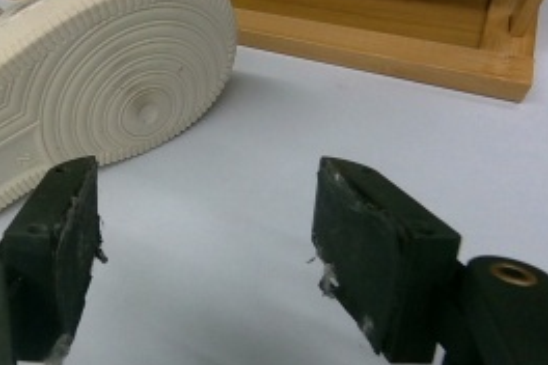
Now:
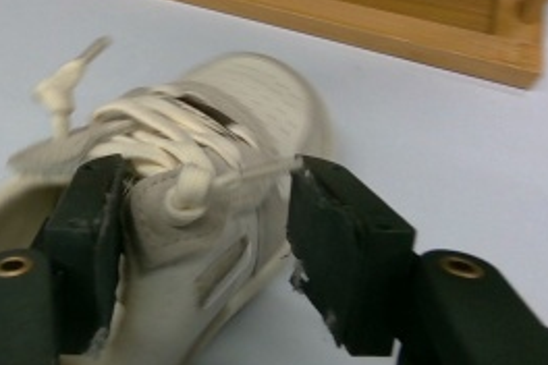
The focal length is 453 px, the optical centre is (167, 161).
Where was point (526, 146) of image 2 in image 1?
[517, 159]
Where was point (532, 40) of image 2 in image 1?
[521, 52]
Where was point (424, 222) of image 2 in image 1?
hidden
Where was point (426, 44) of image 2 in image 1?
[410, 60]
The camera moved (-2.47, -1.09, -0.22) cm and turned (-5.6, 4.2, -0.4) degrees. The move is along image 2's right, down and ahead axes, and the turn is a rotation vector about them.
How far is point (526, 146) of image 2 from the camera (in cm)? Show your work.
In image 1: (517, 159)
Lens distortion: small
Corrected for the turn = (517, 159) rotated by (5.6, -4.2, 0.4) degrees = (468, 118)
Disparity in x = 468 - 526 = -58 px
Pixels from centre = 468 - 167 = 301 px
Depth = (focal length * move right - pixels from centre * move ahead) / disparity = (453 * (-2.47) - 301 * (-0.22)) / (-58) = (-1118.91 - (-66.22)) / (-58) = -1052.69 / (-58) = 18.1 cm
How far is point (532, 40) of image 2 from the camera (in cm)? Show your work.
In image 1: (521, 52)
Lens distortion: small
Corrected for the turn = (521, 52) rotated by (5.6, -4.2, 0.4) degrees = (480, 13)
Disparity in x = 480 - 532 = -52 px
Pixels from centre = 480 - 167 = 313 px
Depth = (focal length * move right - pixels from centre * move ahead) / disparity = (453 * (-2.47) - 313 * (-0.22)) / (-52) = (-1118.91 - (-68.86)) / (-52) = -1050.05 / (-52) = 20.2 cm
